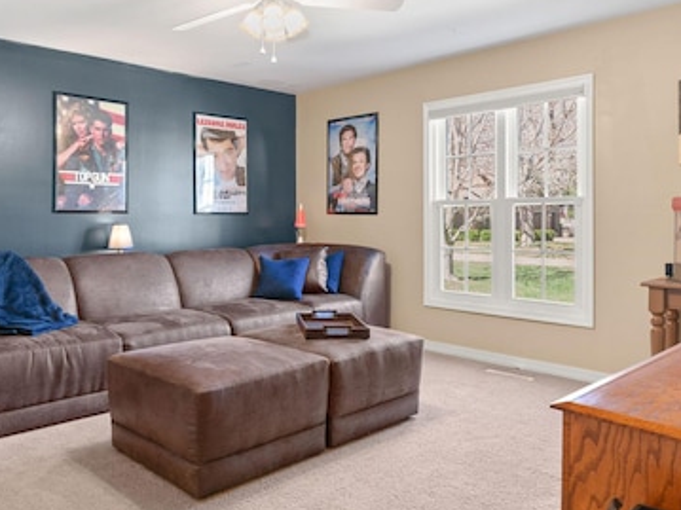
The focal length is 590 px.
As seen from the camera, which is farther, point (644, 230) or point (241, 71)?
point (241, 71)

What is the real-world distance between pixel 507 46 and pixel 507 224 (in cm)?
139

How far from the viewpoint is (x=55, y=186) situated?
443cm

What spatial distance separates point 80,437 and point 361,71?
3.88 meters

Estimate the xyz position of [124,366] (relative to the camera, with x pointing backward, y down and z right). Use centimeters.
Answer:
(-277, 54, -105)

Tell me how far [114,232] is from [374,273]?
231cm

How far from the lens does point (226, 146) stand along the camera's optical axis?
18.7 feet

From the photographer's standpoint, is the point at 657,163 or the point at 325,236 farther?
the point at 325,236

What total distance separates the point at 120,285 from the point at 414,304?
2.61 meters

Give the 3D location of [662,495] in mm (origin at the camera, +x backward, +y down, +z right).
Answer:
(-1221, 447, 593)

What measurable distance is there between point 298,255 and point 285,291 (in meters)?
0.64

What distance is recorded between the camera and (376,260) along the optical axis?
18.0 feet

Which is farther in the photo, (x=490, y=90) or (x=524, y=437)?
(x=490, y=90)

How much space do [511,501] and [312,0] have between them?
2.48 m

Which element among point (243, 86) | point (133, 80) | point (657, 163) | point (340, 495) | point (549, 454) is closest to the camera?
point (340, 495)

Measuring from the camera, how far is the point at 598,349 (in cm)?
445

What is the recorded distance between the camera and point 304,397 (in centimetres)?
281

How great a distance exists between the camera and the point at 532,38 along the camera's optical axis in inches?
181

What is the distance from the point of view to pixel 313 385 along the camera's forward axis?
286 cm

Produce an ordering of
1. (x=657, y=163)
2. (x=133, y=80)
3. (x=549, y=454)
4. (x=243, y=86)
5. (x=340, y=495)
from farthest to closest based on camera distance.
(x=243, y=86), (x=133, y=80), (x=657, y=163), (x=549, y=454), (x=340, y=495)

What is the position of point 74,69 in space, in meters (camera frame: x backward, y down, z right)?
(-4.52, -1.52, -2.16)

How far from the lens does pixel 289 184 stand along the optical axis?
638 centimetres

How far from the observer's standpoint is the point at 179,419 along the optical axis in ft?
8.08
